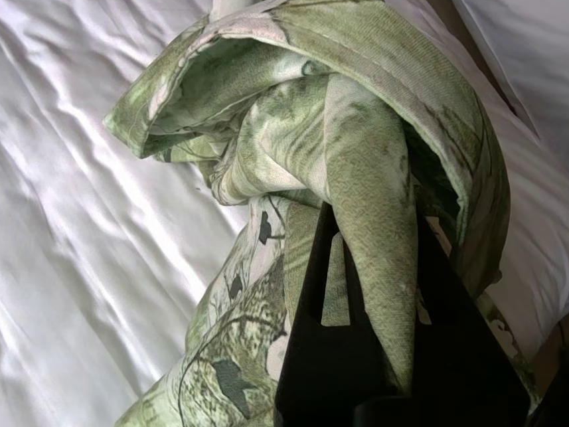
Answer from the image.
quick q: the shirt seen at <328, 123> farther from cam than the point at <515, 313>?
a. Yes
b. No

b

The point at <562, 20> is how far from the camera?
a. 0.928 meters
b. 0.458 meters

a

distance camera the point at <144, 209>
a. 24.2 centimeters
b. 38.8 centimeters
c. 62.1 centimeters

b

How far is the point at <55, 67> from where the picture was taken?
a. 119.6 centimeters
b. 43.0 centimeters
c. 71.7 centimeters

b

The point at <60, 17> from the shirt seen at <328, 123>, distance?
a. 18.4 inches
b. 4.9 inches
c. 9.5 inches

a

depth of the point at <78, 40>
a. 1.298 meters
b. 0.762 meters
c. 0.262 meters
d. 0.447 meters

d

